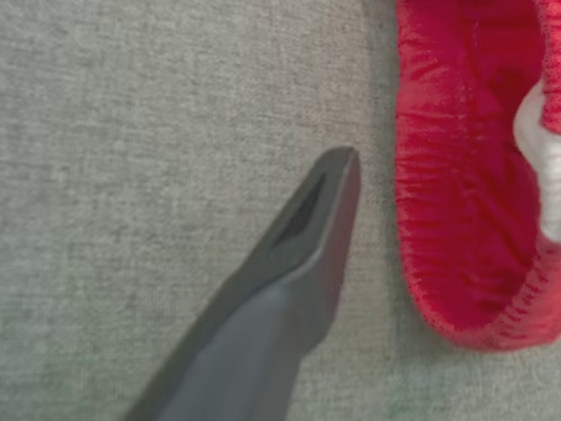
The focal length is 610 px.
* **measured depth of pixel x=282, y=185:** 0.125 m
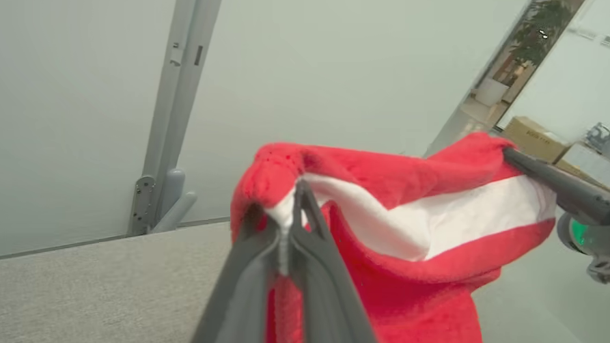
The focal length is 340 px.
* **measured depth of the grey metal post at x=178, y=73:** 0.483 m
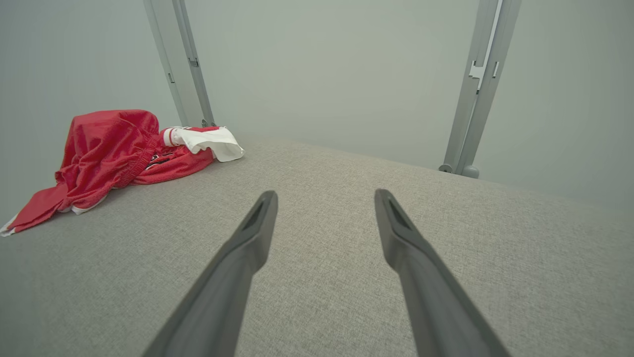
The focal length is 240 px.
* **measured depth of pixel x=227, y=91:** 0.891 m
